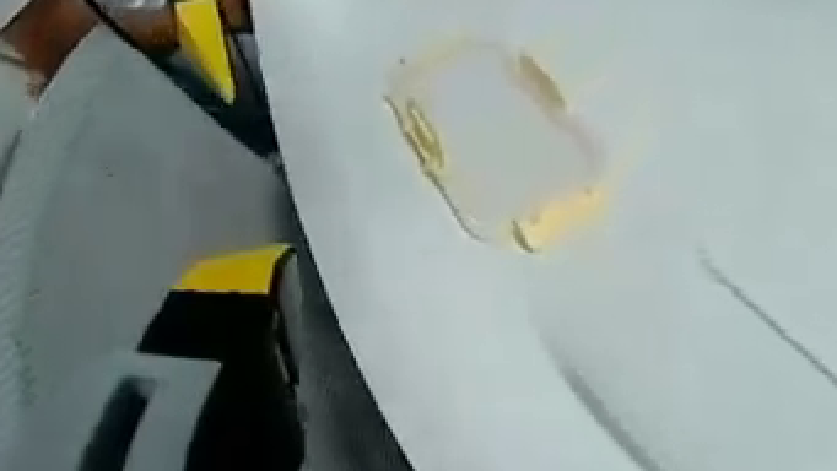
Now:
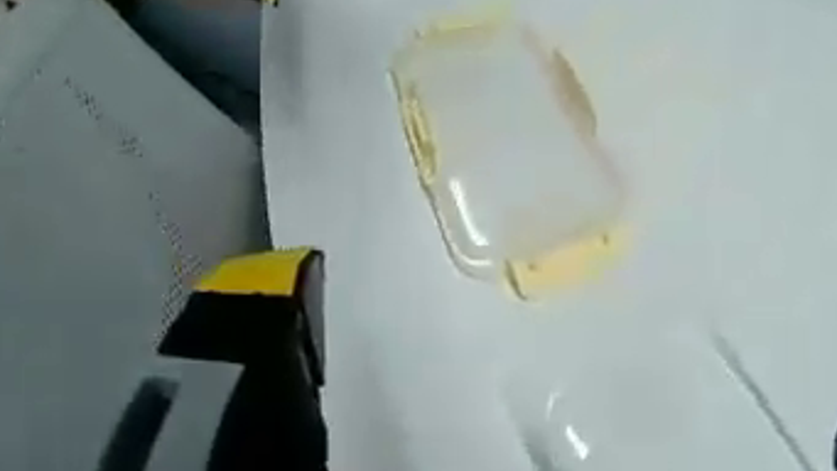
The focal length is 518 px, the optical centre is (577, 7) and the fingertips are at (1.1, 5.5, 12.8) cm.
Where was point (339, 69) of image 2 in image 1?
[336, 101]
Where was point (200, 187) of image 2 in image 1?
[238, 203]
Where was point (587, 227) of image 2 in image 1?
[574, 187]
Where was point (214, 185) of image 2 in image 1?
[249, 201]
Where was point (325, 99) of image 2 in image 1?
[331, 124]
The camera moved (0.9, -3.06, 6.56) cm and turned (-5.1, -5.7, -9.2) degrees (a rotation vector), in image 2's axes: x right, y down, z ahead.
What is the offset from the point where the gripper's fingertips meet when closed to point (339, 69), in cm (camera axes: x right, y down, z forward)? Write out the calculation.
In image 1: (336, 101)
Lens distortion: too large to triangulate
Depth ~ 32.6 cm
Right of the camera ~ -16.2 cm
Down from the camera ~ 4.3 cm
Offset = (right, down, depth) - fingertips = (-16.2, 4.3, 32.6) - (1.1, 5.5, 12.8) = (-17.3, -1.2, 19.8) cm
Would closing now pinch that exact spot? no
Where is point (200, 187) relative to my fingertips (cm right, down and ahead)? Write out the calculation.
In image 1: (238, 203)
Lens distortion: too large to triangulate
Depth ~ 20.9 cm
Right of the camera ~ -20.0 cm
Down from the camera ~ 9.6 cm
Offset = (right, down, depth) - fingertips = (-20.0, 9.6, 20.9) - (1.1, 5.5, 12.8) = (-21.1, 4.1, 8.1) cm
Would closing now pinch that exact spot? no
